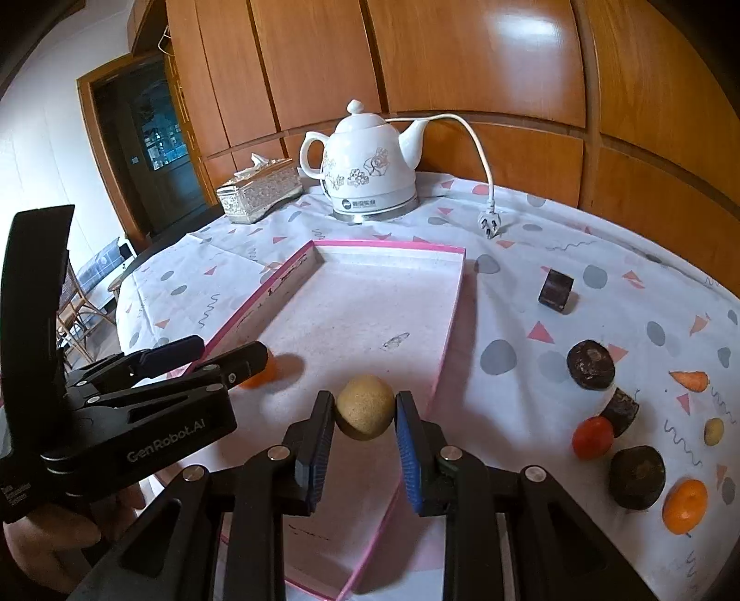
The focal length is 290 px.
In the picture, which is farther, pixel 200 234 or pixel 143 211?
pixel 143 211

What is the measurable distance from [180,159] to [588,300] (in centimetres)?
475.2

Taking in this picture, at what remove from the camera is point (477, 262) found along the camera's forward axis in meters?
0.273

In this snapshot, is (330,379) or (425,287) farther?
(425,287)

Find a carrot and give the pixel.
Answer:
(692, 380)

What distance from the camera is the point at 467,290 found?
10.06 inches

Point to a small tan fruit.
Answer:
(713, 431)

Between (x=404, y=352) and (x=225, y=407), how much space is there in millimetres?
149

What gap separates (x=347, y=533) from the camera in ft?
0.419

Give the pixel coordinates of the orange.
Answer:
[261,374]

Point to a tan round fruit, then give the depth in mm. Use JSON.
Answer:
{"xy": [365, 412], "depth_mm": 107}

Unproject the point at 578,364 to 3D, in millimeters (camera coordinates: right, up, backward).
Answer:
(162, -31, -168)

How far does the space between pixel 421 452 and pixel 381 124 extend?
444 mm

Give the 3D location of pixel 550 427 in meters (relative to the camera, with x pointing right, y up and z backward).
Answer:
(0.128, -0.072, -0.154)

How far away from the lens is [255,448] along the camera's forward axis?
177 mm

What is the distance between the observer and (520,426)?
0.505 ft

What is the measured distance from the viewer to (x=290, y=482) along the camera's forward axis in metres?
0.070

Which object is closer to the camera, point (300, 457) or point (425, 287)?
point (300, 457)

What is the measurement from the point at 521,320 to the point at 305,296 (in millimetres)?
218

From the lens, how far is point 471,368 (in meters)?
0.198

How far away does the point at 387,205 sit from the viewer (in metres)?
0.415

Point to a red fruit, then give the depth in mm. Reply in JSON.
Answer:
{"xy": [593, 438], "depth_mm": 123}
